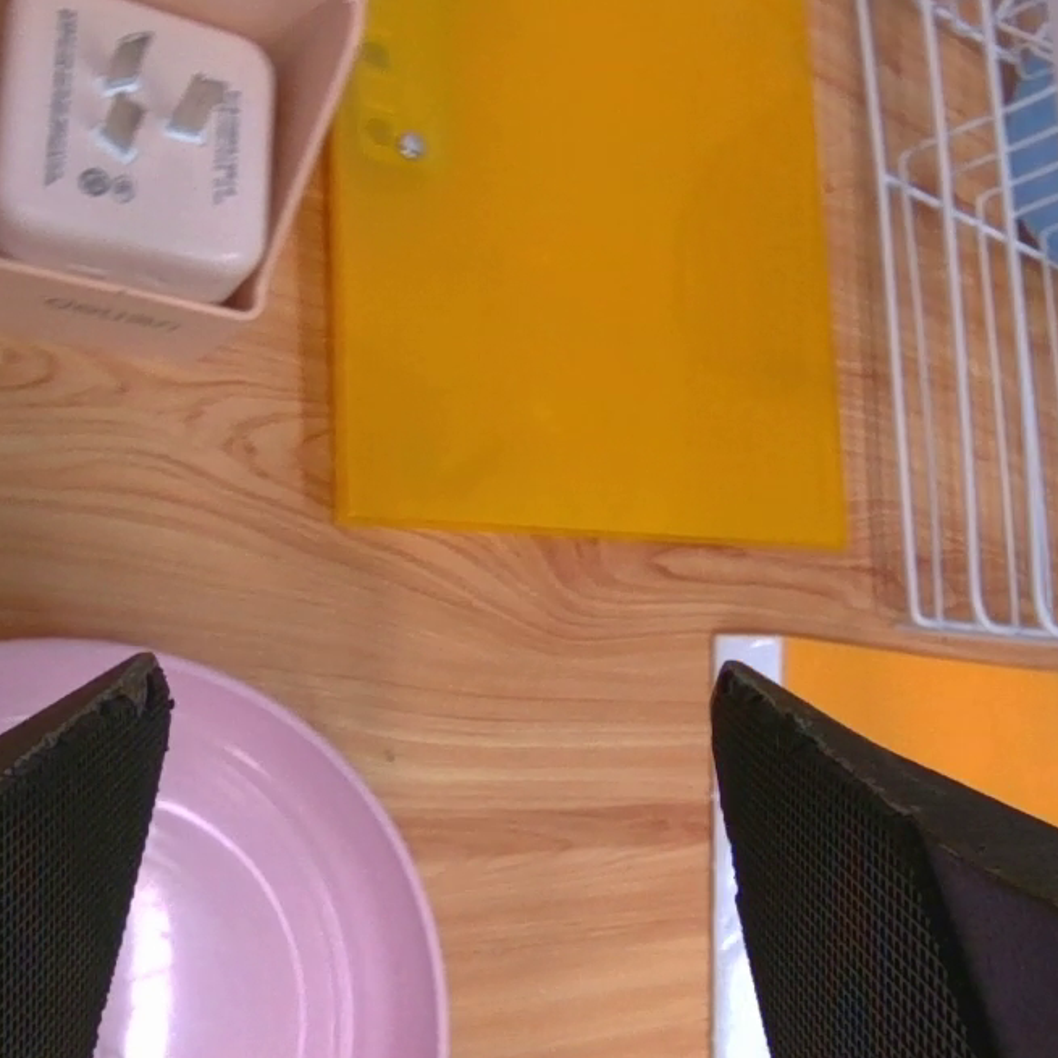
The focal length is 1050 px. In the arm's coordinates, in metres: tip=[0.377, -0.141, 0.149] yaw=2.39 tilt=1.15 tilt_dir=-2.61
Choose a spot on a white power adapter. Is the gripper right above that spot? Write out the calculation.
White power adapter: pixel (136, 92)
Going straight down, the gripper lands at: (143, 713)
Error right in the picture ≈ -0.030 m
Error up in the picture ≈ 0.127 m
Picture right, in the arm's axes = (cos(yaw), sin(yaw)) = (cos(2.39), sin(2.39)) = (-0.731, 0.683)
Picture up, in the arm's axes = (-sin(yaw), cos(yaw)) = (-0.683, -0.731)
Move = error right × picture right + error up × picture up = -0.030 × (-0.731, 0.683) + 0.127 × (-0.683, -0.731) = (-0.065, -0.113) m
Goal = tip + move = (0.377, -0.141) + (-0.065, -0.113) = (0.312, -0.254) m
Distance to move = √((-0.065)² + (-0.113)²) = 0.130 m
Lined up (within 0.02 m)? 0.130 ≥ 0.02, so no
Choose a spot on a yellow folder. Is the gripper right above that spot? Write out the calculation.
Yellow folder: pixel (588, 354)
Going straight down, the gripper lands at: (143, 713)
Error right in the picture ≈ 0.139 m
Error up in the picture ≈ 0.123 m
Picture right, in the arm's axes = (cos(yaw), sin(yaw)) = (cos(2.39), sin(2.39)) = (-0.731, 0.683)
Picture up, in the arm's axes = (-sin(yaw), cos(yaw)) = (-0.683, -0.731)
Move = error right × picture right + error up × picture up = 0.139 × (-0.731, 0.683) + 0.123 × (-0.683, -0.731) = (-0.186, 0.005) m
Goal = tip + move = (0.377, -0.141) + (-0.186, 0.005) = (0.191, -0.136) m
Distance to move = √((-0.186)² + 0.005²) = 0.186 m
Lined up (within 0.02 m)? 0.186 ≥ 0.02, so no
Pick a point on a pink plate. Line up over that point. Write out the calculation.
Pink plate: pixel (278, 992)
Going straight down, the gripper lands at: (143, 713)
Error right in the picture ≈ 0.038 m
Error up in the picture ≈ -0.070 m
Picture right, in the arm's axes = (cos(yaw), sin(yaw)) = (cos(2.39), sin(2.39)) = (-0.731, 0.683)
Picture up, in the arm's axes = (-sin(yaw), cos(yaw)) = (-0.683, -0.731)
Move = error right × picture right + error up × picture up = 0.038 × (-0.731, 0.683) + (-0.070) × (-0.683, -0.731) = (0.020, 0.077) m
Goal = tip + move = (0.377, -0.141) + (0.020, 0.077) = (0.397, -0.064) m
Distance to move = √(0.020² + 0.077²) = 0.080 m
Lined up to begin with (within 0.02 m)? 0.080 ≥ 0.02, so no
